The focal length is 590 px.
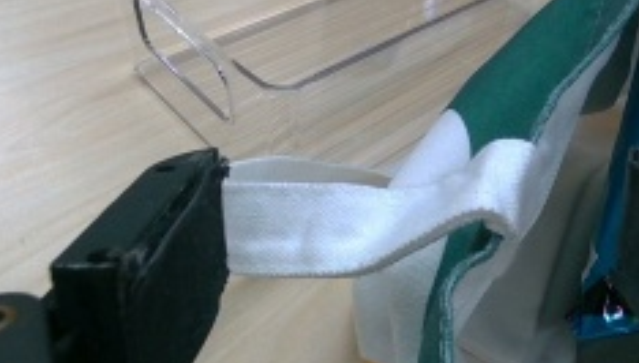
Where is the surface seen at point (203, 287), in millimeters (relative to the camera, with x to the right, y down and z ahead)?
(-17, 15, 90)

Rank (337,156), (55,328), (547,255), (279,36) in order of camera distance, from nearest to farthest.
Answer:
1. (55,328)
2. (547,255)
3. (337,156)
4. (279,36)

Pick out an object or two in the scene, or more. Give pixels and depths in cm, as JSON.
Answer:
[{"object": "white handle strap", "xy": [356, 216], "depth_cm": 10.6}]

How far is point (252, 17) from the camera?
1.296 feet

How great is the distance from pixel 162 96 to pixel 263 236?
251 millimetres

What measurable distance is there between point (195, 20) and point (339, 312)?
23.4cm

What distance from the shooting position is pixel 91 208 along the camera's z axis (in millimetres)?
282

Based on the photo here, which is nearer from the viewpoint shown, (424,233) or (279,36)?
(424,233)

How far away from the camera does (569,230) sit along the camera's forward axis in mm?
241

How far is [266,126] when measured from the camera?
273 mm

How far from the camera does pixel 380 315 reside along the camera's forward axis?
7.57 inches

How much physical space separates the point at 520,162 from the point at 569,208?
0.514 ft

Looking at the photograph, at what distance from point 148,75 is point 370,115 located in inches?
5.10

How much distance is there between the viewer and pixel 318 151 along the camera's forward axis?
0.31 m

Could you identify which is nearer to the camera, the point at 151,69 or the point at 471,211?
the point at 471,211

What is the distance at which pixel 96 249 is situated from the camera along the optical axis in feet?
0.23

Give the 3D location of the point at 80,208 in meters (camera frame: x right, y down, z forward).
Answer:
(-0.107, 0.012, 0.282)

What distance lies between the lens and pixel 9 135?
314 millimetres
